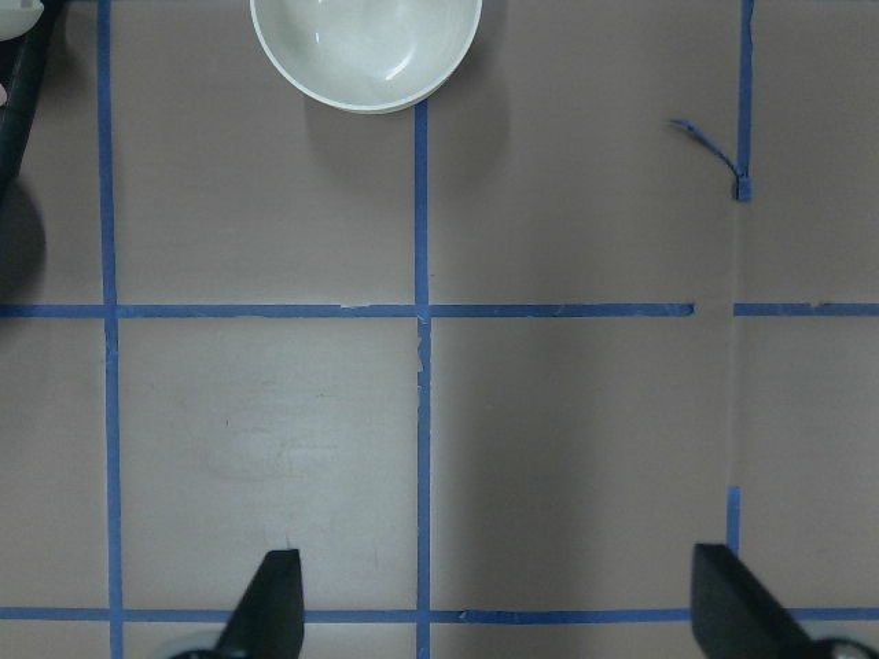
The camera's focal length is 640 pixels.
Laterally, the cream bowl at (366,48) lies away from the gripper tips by 0.072 m left.
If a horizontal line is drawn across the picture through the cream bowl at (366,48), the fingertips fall below it.
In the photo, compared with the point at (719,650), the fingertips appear higher.
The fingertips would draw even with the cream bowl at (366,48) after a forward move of 0.341 m.
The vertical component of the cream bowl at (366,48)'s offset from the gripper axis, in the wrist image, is 0.231 m up.
